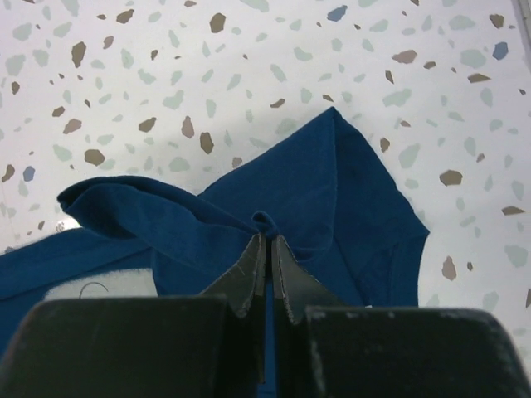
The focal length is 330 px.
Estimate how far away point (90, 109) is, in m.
0.315
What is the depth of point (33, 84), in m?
0.319
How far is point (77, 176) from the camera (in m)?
0.315
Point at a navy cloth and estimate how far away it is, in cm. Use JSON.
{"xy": [319, 190], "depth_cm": 27.0}
